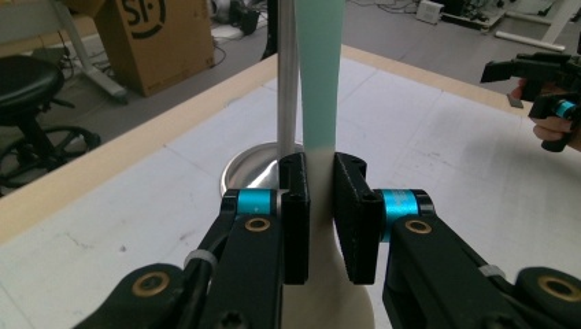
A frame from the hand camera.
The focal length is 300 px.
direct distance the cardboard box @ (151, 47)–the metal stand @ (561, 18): 3088 mm
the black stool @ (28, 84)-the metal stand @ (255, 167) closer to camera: The metal stand
